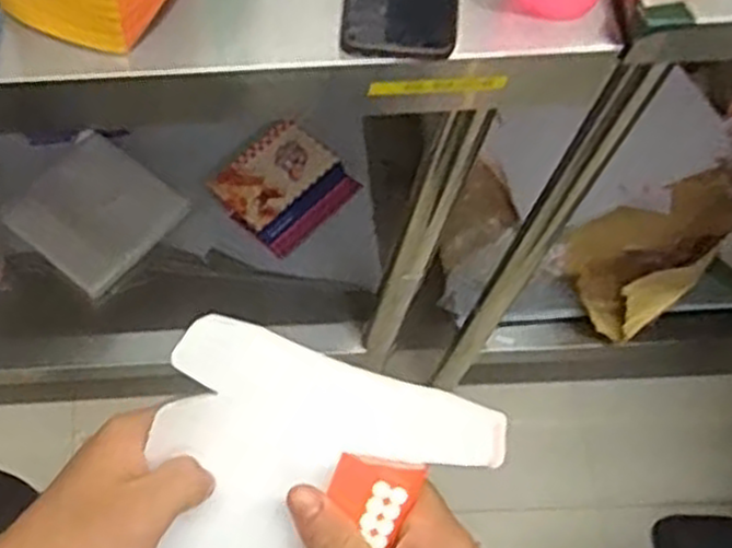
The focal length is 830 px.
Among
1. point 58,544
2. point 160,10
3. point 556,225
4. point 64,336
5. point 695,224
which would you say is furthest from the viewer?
point 695,224

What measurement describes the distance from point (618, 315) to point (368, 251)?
1.175ft

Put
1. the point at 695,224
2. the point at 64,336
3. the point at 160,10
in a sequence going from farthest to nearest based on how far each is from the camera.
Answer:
the point at 695,224 > the point at 64,336 > the point at 160,10

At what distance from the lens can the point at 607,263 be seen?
1.216 metres

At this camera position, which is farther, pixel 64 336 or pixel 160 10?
pixel 64 336

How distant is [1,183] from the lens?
1207 mm

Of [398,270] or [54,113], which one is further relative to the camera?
[54,113]

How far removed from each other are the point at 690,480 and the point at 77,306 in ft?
3.045

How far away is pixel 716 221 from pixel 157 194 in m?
0.765

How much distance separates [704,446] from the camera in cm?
131.0

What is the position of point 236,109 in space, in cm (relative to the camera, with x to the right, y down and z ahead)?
(-19.4, -23.6, 125.2)

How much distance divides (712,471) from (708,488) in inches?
0.97

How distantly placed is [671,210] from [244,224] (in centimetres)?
57.1

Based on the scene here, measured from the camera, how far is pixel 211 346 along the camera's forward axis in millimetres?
386

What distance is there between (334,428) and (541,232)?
0.560 meters

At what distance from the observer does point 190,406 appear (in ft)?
1.273

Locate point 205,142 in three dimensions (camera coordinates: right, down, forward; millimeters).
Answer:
(-243, -193, 1259)

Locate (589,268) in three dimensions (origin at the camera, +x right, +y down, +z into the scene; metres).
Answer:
(0.286, 0.000, 1.208)

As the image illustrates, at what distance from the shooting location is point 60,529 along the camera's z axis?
1.144 feet

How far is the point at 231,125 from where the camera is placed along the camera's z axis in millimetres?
1255

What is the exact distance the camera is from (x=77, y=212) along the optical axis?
1193 mm

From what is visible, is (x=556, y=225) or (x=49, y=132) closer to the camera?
(x=556, y=225)

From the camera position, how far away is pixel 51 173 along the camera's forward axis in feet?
4.011
